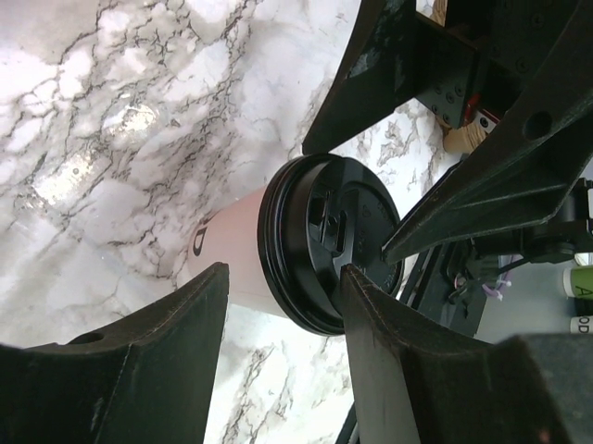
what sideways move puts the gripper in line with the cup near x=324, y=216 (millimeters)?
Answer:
Right by 18 millimeters
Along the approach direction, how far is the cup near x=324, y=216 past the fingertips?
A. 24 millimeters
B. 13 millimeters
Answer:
A. 24 millimeters
